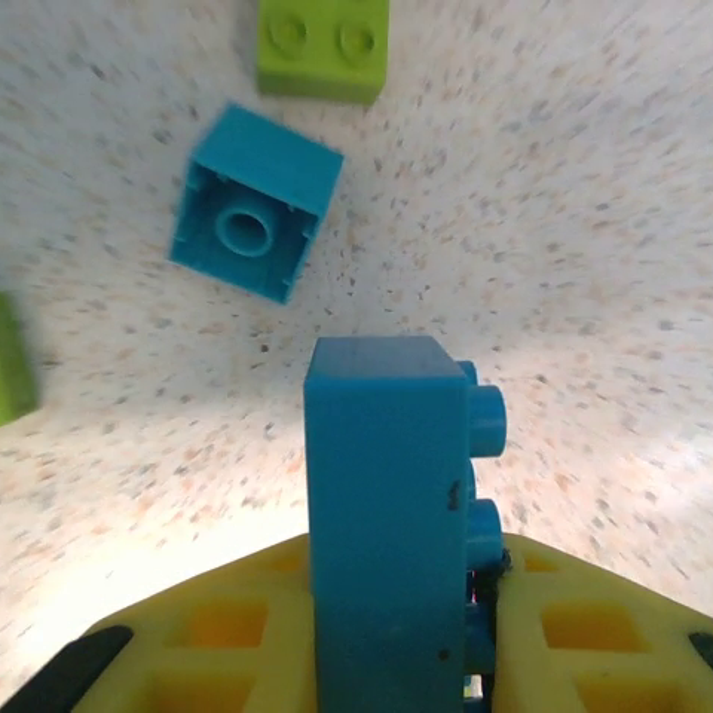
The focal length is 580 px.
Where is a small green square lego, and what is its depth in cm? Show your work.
Location: (321, 48)
Opposite edges: (259, 51), (386, 51)
Size in the image = 386 − 259 = 127 px
True size ≈ 3.1 cm
Distance = focal length × true size ÷ size in the image = 580 × 3.1 ÷ 127 = 14.2 cm
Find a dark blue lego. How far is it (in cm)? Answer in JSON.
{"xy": [259, 181], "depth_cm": 12.6}
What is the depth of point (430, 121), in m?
0.17
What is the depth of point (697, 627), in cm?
6.2
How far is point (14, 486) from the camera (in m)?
0.15
